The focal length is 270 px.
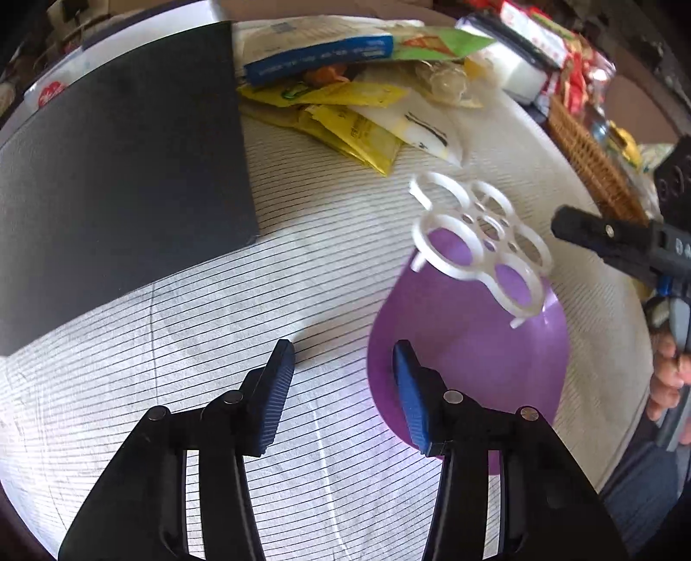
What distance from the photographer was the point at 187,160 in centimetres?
7.9

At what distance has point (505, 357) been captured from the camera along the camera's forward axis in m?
0.139

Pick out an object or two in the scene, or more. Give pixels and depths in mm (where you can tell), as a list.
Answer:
- purple bowl [467, 367]: 135 mm
- black box [125, 173]: 67 mm
- table [302, 259]: 150 mm
- blue carton [320, 56]: 163 mm
- wicker basket [592, 160]
- white ring rack [480, 233]

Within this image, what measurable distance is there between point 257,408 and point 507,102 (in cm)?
48.1

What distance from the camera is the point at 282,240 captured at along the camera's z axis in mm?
152

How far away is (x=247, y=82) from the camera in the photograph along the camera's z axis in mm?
170

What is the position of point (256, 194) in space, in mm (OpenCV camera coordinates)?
(-57, -54, 163)

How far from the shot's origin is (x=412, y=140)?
0.189 meters

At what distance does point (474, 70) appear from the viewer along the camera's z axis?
27.5cm

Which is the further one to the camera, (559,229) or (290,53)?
(290,53)

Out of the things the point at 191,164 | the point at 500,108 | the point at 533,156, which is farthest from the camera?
the point at 500,108

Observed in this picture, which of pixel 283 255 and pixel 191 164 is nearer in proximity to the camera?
pixel 191 164

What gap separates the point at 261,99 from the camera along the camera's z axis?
18.0 cm

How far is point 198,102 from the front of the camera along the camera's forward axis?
6.1 centimetres

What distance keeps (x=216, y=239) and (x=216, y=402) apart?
0.087 meters

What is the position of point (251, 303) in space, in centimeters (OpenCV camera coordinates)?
(-4.8, 1.4, 13.6)

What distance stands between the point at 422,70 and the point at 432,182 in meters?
0.163

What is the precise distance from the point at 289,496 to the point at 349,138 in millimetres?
222
